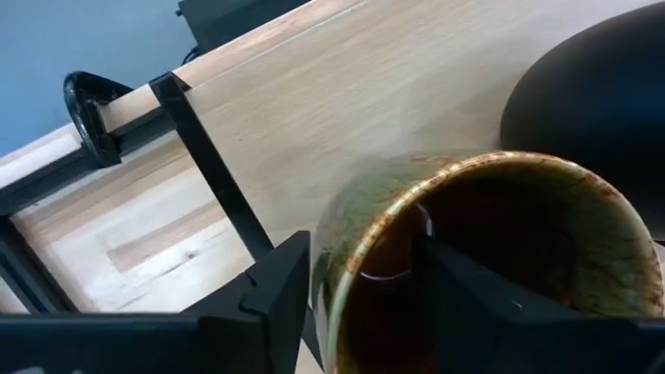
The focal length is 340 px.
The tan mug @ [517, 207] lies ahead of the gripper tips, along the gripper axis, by 3.4 cm.
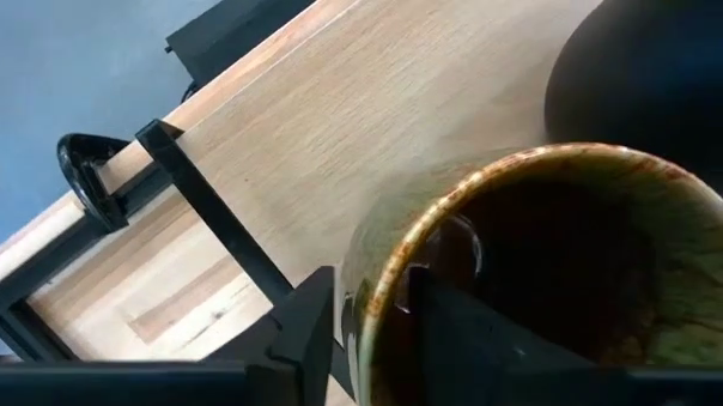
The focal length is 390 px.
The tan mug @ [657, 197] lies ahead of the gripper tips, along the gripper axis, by 0.5 cm.
